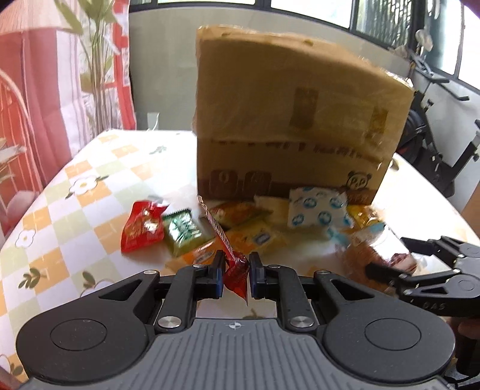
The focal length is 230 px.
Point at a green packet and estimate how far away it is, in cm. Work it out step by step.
Pixel: (182, 231)
Endpoints: (165, 238), (195, 223)
Apparent size = sqrt((195 - 165)^2 + (238 - 223)^2) = 34 px
Real size ≈ 3.9 cm
Distance = focal length * real size / apparent size = 230 * 3.9 / 34 = 26.4 cm
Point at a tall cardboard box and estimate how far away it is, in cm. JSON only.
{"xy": [288, 120], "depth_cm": 24.2}
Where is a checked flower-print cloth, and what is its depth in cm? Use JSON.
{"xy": [59, 215], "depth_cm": 26.1}
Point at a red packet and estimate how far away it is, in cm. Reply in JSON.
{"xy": [140, 231], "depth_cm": 24.4}
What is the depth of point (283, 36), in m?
0.186
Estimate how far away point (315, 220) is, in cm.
24.7
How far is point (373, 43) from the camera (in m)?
1.207
